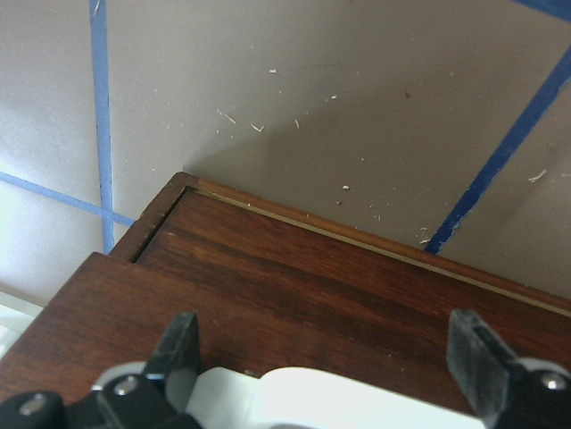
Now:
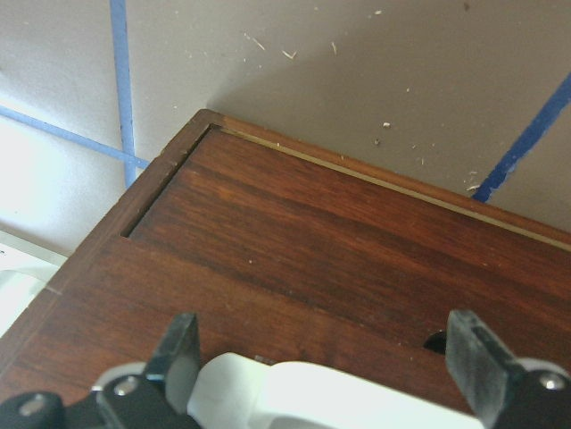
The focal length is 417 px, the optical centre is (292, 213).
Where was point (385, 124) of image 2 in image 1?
[345, 187]
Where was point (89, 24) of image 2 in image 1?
[73, 97]
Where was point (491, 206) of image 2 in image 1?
[441, 257]
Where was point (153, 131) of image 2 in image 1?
[131, 190]
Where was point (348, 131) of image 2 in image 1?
[312, 193]
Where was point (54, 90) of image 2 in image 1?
[36, 152]
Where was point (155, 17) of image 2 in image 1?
[136, 93]
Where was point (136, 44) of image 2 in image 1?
[118, 115]
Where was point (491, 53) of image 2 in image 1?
[431, 131]
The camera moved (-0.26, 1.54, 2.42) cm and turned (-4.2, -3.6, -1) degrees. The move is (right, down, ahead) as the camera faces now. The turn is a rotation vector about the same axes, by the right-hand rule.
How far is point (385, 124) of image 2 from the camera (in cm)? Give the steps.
In image 1: (345, 187)
Lens distortion: small
Without the rotation = (345, 187) rotated by (4.2, 3.6, 1) degrees = (373, 157)
Disparity in y = 157 - 124 = 33 px
Pixels from centre = 157 - 213 = -56 px
Depth = (focal length * move down - pixels from centre * move ahead) / disparity = (417 * 1.54 - (-56) * 2.42) / 33 = (642.18 - (-135.52)) / 33 = 777.7 / 33 = 23.6 cm
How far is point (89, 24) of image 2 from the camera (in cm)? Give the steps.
In image 1: (73, 97)
Lens distortion: small
Without the rotation = (73, 97) rotated by (4.2, 3.6, 1) degrees = (103, 64)
Disparity in y = 64 - 24 = 40 px
Pixels from centre = 64 - 213 = -149 px
Depth = (focal length * move down - pixels from centre * move ahead) / disparity = (417 * 1.54 - (-149) * 2.42) / 40 = (642.18 - (-360.58)) / 40 = 1002.76 / 40 = 25.1 cm
